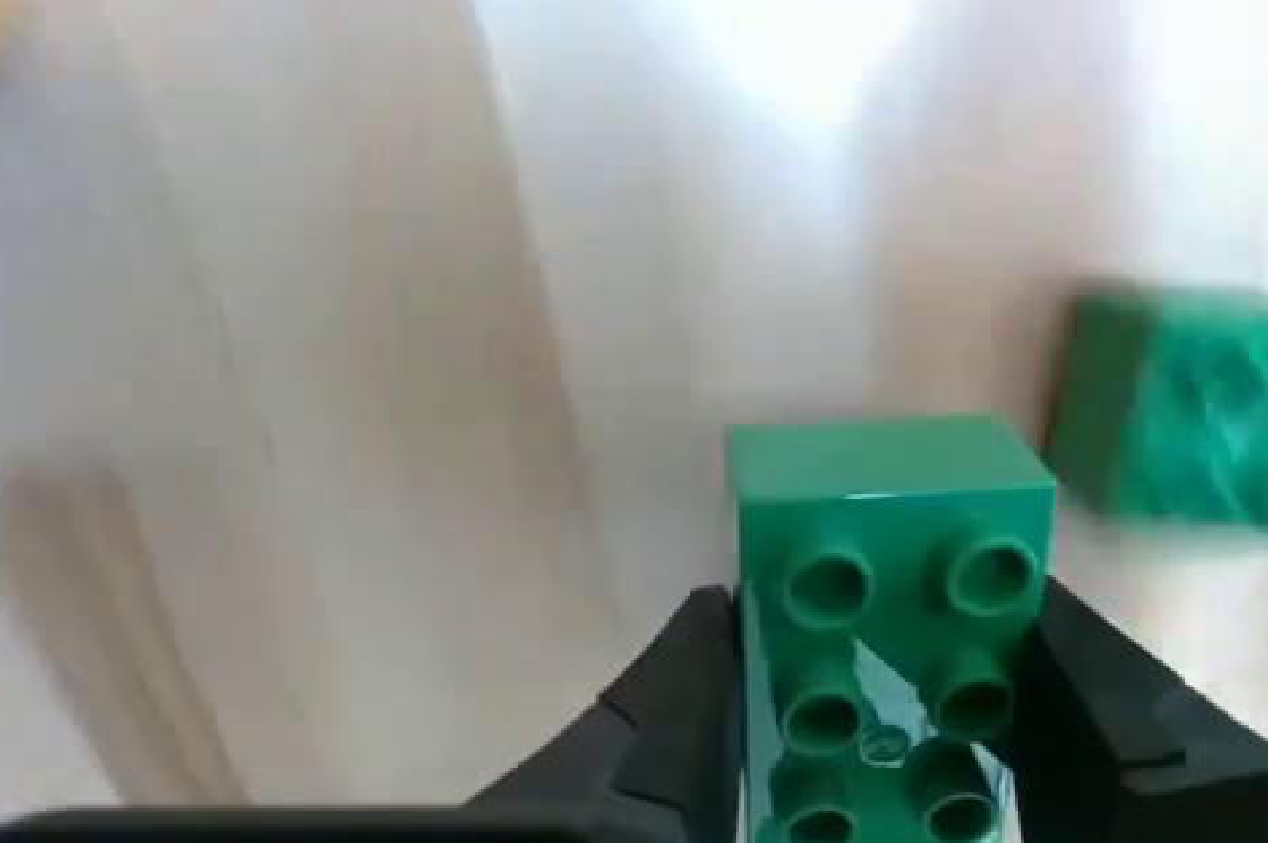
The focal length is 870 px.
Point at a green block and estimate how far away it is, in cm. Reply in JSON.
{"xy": [1220, 374], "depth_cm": 10.9}
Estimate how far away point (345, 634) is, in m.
0.135
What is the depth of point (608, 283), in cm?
12.0
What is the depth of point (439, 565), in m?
0.132
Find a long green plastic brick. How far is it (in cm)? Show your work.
Location: (898, 508)
Edge pixels: (749, 691), (1009, 678)
Size in pixels = √((1009 − 749)² + (691 − 678)²) = 260 px
Physical size ≈ 2.6 cm
Depth = focal length × physical size ÷ size in pixels = 870 × 2.6 ÷ 260 = 8.7 cm
